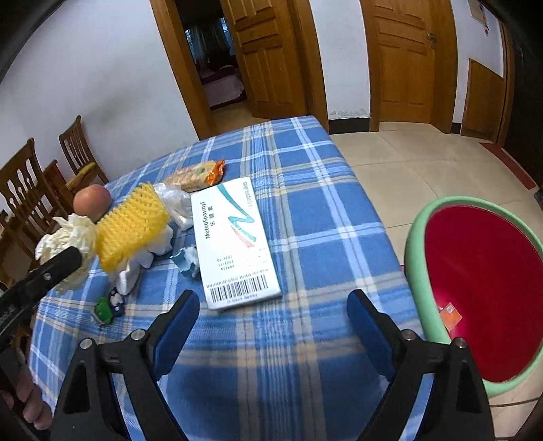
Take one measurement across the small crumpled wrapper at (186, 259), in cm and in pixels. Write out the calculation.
Physical span ≈ 2.5 cm
Endpoints: (181, 248), (195, 277)
Span in the image = √((195 - 181)² + (277 - 248)²) = 32 px
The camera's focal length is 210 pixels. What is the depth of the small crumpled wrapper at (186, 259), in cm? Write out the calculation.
Depth = focal length × physical span / span in the image = 210 × 2.5 / 32 = 16.4 cm
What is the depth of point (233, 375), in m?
0.108
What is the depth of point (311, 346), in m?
0.112
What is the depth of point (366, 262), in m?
0.138
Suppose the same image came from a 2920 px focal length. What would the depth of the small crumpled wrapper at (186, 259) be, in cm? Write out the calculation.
Depth = focal length × physical span / span in the image = 2920 × 2.5 / 32 = 228.1 cm
